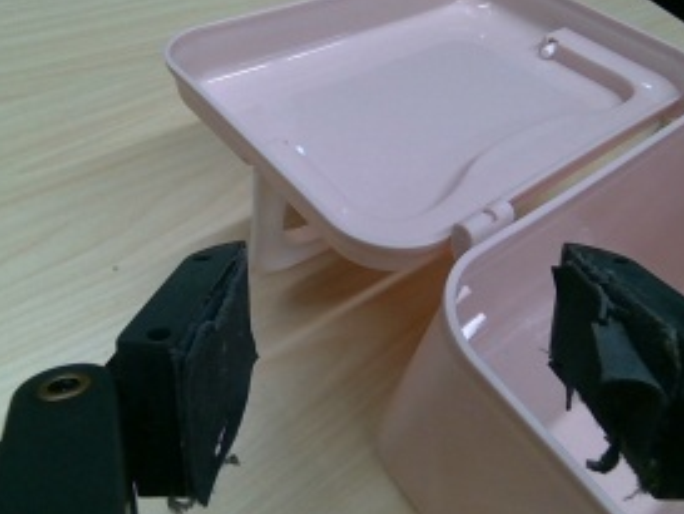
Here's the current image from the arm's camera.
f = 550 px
[request] lid visible? Yes or no?
[reply] Yes
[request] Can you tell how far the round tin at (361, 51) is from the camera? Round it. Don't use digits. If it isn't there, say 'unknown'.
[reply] unknown
